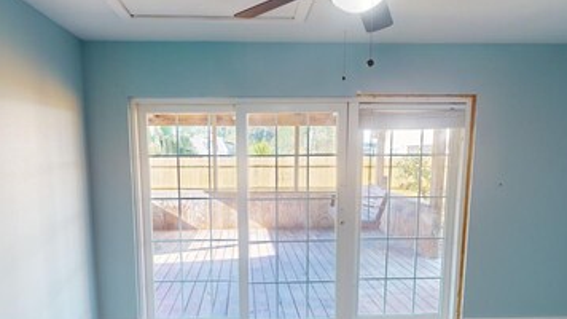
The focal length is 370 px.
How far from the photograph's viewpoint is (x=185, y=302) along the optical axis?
3166 mm

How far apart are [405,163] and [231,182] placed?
4.77ft

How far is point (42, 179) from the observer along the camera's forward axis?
216 centimetres

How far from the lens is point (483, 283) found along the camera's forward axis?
3.20m

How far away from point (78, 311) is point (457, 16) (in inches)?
128

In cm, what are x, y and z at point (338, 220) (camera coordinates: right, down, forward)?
(44, 53, 312)

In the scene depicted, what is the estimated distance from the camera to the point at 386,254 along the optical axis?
3271mm

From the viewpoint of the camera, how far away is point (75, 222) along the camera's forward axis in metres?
2.58

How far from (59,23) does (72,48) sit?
0.79 feet

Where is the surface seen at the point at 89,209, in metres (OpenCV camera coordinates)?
(-1.55, 0.41, 2.83)

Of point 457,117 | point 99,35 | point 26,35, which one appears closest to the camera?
point 26,35

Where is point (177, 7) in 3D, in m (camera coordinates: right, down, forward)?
(-0.63, -0.86, 2.25)

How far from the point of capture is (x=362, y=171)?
315cm

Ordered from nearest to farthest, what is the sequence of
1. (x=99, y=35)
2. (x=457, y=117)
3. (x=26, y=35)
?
(x=26, y=35) → (x=99, y=35) → (x=457, y=117)

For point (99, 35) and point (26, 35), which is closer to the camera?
point (26, 35)

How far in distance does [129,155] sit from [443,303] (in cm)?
295

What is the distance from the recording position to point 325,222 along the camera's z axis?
3149 millimetres

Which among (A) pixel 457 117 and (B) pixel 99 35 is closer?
(B) pixel 99 35

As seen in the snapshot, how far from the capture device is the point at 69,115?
2569 millimetres

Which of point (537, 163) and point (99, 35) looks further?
point (537, 163)

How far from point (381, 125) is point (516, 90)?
1.08 m

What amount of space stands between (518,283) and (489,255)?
348mm

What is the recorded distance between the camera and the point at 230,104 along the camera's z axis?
3.02 meters
